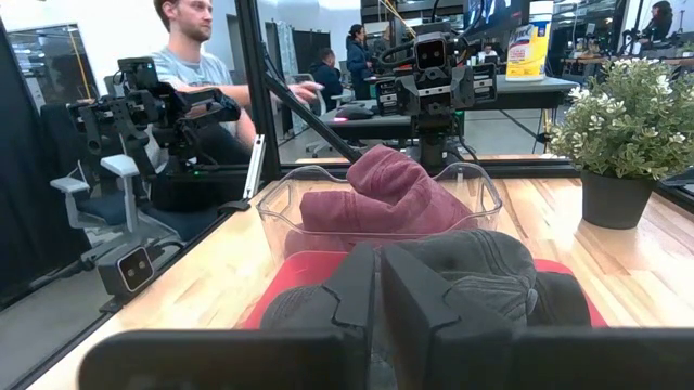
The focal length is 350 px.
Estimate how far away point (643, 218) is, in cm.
50.6
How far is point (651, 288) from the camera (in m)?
0.369
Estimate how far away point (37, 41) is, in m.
3.255
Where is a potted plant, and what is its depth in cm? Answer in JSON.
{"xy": [625, 133], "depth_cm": 40.5}
